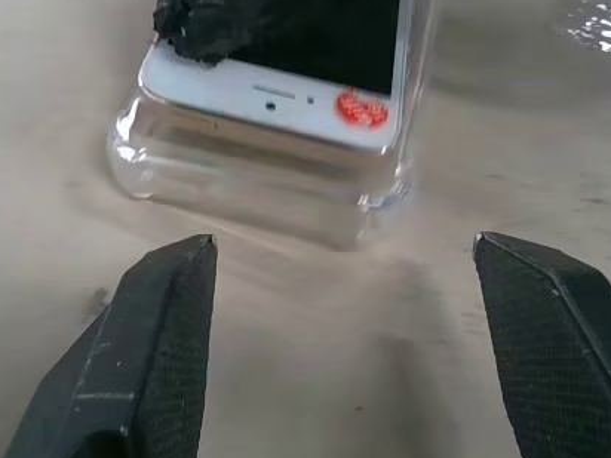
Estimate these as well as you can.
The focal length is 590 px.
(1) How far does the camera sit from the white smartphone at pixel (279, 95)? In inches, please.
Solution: 4.7 in
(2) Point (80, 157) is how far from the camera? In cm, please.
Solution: 11.6 cm
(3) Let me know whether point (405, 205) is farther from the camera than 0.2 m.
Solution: no
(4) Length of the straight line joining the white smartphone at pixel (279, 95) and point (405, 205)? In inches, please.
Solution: 1.4 in
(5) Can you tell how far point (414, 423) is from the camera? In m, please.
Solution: 0.097 m
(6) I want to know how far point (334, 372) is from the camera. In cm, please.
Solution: 10.0 cm
